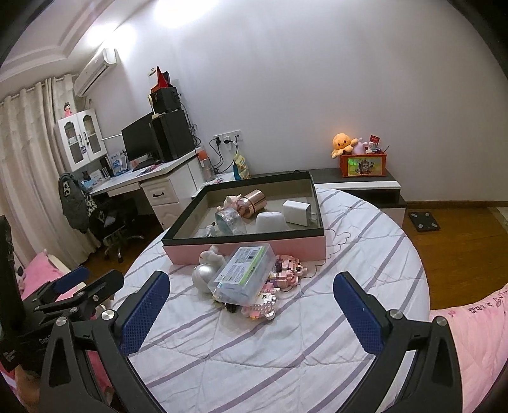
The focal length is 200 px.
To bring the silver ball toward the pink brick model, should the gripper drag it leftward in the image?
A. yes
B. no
B
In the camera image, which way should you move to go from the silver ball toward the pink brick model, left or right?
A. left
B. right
B
